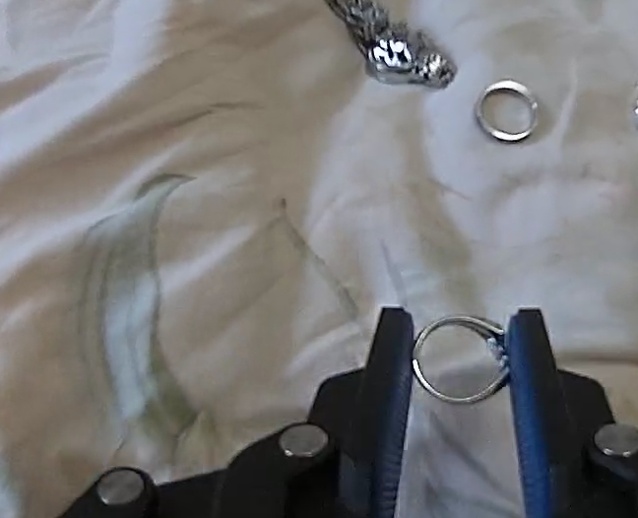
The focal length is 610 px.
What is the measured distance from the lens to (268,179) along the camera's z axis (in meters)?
0.179

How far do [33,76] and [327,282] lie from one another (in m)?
0.124

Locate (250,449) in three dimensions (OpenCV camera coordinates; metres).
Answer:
(-0.011, 0.027, 0.083)

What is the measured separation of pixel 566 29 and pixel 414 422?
0.516ft

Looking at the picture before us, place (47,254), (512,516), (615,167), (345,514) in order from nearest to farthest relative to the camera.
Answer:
(345,514) < (512,516) < (47,254) < (615,167)

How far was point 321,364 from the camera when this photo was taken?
157 millimetres

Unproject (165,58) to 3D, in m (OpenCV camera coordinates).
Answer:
(-0.049, -0.059, 0.175)

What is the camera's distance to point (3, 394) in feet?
0.442

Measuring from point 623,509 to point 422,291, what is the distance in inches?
3.89

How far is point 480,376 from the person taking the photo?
0.489ft

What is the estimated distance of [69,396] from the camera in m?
0.141

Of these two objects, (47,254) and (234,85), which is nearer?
(47,254)

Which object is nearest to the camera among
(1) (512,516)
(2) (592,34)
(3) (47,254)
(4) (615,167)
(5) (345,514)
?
(5) (345,514)

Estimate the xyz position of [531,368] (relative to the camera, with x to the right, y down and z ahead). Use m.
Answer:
(0.035, 0.020, 0.098)

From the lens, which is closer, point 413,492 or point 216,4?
point 413,492

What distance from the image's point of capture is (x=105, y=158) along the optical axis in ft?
0.546

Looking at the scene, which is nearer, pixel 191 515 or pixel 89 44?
pixel 191 515

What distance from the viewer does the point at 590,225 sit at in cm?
16.7

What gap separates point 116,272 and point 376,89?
105 mm

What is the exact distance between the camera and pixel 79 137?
165 mm

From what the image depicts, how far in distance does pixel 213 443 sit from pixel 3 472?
5.4 centimetres

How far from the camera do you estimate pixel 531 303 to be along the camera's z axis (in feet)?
0.517
